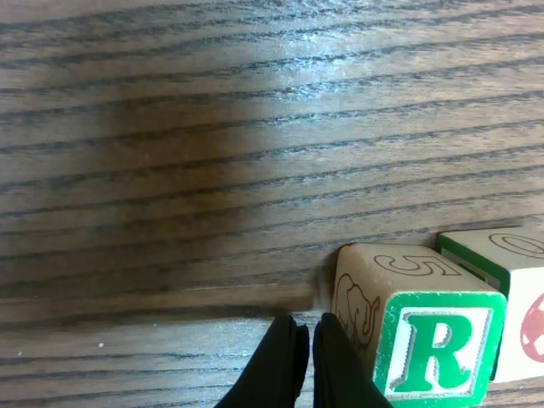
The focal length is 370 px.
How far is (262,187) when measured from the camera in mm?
95

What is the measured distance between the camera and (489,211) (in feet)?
0.349

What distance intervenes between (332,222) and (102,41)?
0.229 ft

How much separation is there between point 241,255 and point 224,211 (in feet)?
0.043

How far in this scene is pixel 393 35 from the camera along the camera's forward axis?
0.091 meters

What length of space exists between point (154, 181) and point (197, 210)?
1.2 cm

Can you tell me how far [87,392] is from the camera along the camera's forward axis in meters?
0.102

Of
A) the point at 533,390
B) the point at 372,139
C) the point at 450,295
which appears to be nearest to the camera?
the point at 450,295

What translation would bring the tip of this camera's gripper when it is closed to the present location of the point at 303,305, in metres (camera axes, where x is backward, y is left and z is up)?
(-0.010, -0.004, 0.005)

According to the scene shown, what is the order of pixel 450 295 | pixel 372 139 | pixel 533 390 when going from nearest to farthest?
pixel 450 295, pixel 372 139, pixel 533 390

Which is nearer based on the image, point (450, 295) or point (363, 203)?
point (450, 295)

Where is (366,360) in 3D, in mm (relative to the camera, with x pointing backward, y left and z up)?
(-81, -21, -35)

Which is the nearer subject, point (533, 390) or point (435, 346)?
point (435, 346)

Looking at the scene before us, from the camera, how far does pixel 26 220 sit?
0.295 ft

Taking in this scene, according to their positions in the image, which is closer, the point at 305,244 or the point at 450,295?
the point at 450,295

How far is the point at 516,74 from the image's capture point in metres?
0.097

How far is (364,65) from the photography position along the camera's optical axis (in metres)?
0.092

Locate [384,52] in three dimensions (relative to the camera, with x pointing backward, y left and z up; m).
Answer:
(-0.091, -0.029, 0.038)

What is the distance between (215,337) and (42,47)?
3.20 inches

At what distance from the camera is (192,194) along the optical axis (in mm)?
94

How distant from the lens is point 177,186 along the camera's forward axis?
0.304ft

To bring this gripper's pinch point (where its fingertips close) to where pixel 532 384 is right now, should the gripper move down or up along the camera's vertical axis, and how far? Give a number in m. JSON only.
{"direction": "down", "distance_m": 0.031}

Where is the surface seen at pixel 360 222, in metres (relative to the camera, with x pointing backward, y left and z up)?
(-0.101, -0.025, -0.005)

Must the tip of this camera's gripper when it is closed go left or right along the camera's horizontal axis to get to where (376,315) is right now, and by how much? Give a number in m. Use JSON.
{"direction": "right", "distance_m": 0.017}

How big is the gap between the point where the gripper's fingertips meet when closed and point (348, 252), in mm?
26

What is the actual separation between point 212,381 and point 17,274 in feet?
0.189
